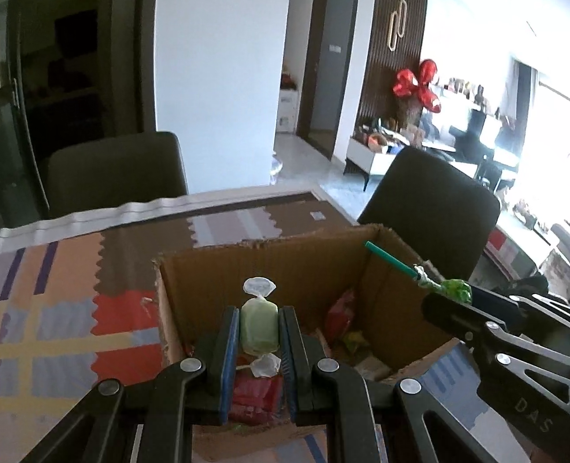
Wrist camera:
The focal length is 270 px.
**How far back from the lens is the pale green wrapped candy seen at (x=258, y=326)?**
Around 11.4cm.

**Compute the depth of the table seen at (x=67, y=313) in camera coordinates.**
Around 28.1cm.

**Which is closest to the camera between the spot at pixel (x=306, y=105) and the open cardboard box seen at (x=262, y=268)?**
The open cardboard box seen at (x=262, y=268).

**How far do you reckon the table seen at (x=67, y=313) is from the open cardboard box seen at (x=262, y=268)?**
Around 30.0cm.

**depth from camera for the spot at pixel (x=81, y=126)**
Around 114.3cm.

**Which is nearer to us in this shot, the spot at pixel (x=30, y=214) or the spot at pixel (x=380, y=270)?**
The spot at pixel (x=380, y=270).

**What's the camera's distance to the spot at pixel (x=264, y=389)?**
Around 23.7cm.

